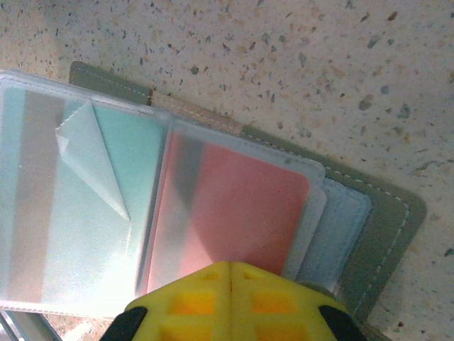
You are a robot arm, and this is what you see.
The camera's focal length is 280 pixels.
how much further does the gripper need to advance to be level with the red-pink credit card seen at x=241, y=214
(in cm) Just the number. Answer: 0.5
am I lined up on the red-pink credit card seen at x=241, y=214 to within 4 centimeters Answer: yes
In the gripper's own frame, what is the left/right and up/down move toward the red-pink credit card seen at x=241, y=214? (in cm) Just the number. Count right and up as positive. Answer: [0.3, 2.2]
